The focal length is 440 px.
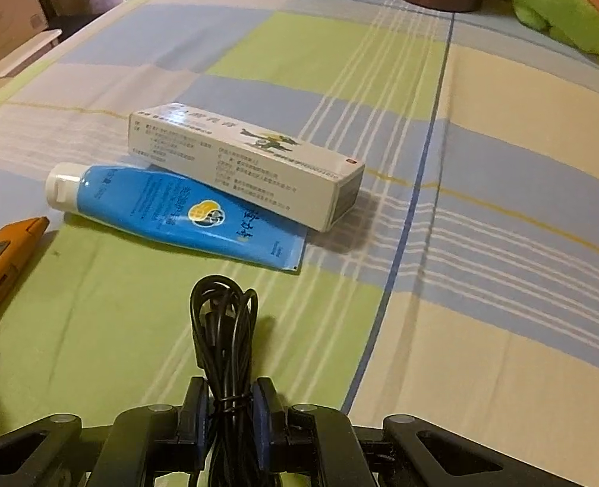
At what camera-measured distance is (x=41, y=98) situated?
0.323m

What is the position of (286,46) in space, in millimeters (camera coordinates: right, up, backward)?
(-7, 169, -358)

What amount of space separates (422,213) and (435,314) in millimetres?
62

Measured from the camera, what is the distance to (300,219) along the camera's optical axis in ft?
0.676

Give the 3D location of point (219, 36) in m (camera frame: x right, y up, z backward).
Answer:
(-0.067, 0.192, -0.375)

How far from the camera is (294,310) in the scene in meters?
0.192

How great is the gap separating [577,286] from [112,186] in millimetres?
245

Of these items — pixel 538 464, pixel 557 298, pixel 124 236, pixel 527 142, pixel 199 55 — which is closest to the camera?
pixel 538 464

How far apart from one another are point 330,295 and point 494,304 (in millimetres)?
77

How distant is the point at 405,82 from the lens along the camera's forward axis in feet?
1.051

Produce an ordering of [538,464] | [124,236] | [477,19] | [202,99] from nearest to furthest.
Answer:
[538,464] < [124,236] < [202,99] < [477,19]

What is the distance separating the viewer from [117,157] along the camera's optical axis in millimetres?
262

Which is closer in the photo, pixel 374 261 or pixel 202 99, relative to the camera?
pixel 374 261

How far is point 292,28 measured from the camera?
0.386 meters

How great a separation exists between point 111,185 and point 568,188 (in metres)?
0.270

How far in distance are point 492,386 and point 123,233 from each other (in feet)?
0.627

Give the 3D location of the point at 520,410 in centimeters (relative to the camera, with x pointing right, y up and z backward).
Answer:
(9.3, -6.5, -15.8)

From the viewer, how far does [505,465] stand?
68 mm

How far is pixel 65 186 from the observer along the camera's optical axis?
0.209 m

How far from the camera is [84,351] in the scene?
17.5 cm

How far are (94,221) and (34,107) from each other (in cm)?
17.3

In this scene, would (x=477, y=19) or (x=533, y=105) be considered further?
(x=477, y=19)

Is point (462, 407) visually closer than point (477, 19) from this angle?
Yes
